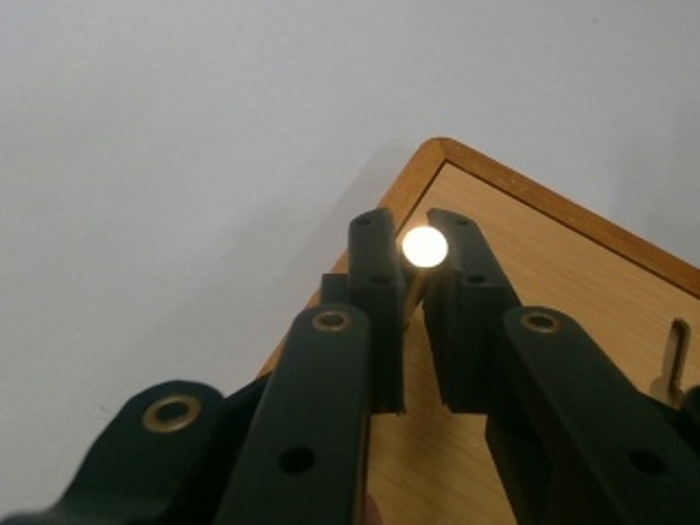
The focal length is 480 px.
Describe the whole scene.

Dark gripper fingers reach in from the bottom of the view over a wooden board or tray with a raised, rounded border, which rests on a plain pale surface. A bright, round, glowing-looking spot sits between the fingertips, with a thin shaft-like piece below it. At the right, a slot-like feature is partly visible on the wood.

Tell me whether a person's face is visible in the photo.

No, no face is visible.

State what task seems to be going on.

The gripper seems to be grasping or placing a small, thin object with a bright round top over a wooden board.

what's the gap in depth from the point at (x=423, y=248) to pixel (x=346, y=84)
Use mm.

80

